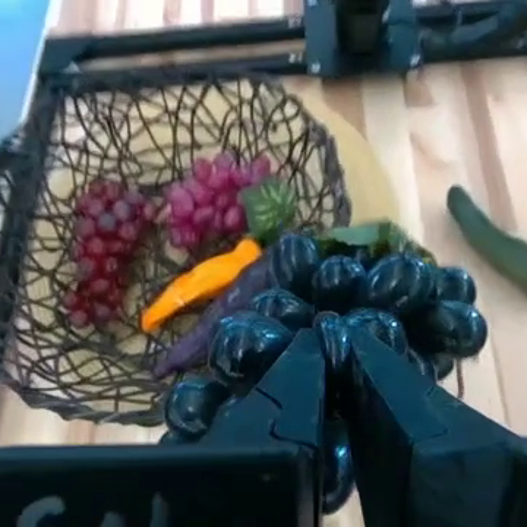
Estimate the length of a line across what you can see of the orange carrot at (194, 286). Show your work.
Physical size ~ 12.2 cm
Edge pixels: (140, 317), (261, 249)
Apparent size = sqrt((261 - 140)**2 + (317 - 249)**2) = 139 px
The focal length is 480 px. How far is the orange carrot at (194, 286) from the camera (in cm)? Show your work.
Distance from the camera = focal length * physical size / apparent size = 480 * 12.2 / 139 = 42.1 cm
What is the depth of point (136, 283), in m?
0.450
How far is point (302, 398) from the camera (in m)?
0.071
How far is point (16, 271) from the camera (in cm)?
43.2
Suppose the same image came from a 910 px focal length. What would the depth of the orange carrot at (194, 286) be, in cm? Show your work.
Distance from the camera = focal length * physical size / apparent size = 910 * 12.2 / 139 = 79.9 cm
